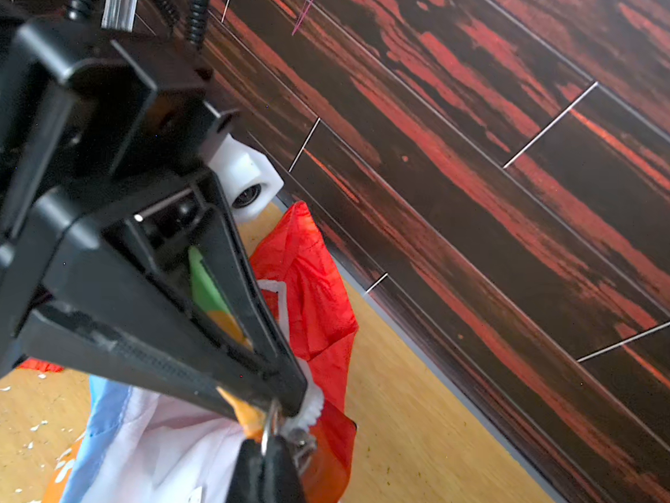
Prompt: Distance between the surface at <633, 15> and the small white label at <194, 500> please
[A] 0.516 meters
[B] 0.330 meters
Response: A

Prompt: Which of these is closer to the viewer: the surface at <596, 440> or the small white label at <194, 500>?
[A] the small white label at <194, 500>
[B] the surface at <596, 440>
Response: A

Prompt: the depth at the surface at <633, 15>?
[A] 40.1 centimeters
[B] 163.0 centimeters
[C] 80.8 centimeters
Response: A

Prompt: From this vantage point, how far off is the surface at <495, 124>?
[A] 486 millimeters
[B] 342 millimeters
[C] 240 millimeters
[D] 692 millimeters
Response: A

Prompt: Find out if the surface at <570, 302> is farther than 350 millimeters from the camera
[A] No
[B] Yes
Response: B

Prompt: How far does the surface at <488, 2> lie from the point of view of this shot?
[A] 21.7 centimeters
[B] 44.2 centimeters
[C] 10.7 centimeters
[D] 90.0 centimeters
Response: B

